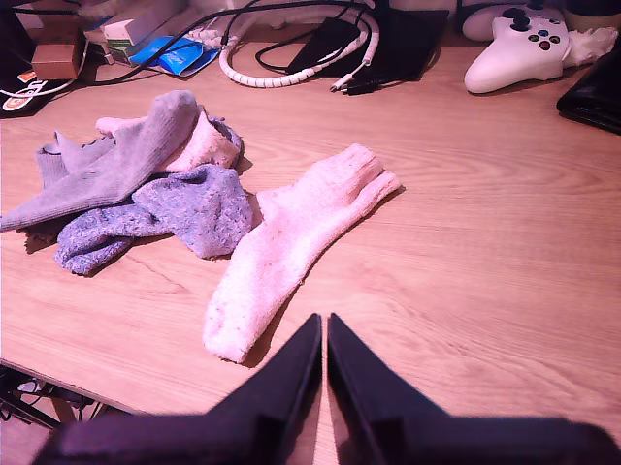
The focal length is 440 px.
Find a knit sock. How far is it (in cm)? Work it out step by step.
Position in the image: (307, 213)
Opposite edges: (205, 327), (365, 148)
Span in the image = sqrt((365 - 205)^2 + (327 - 148)^2) = 240 px
Real span: about 20.7 cm
Distance = focal length * real span / span in the image = 440 * 20.7 / 240 = 38.0 cm
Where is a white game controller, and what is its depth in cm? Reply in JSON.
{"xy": [529, 48], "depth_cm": 45.3}
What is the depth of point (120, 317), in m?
0.363
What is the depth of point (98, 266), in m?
0.407
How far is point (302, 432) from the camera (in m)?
0.091
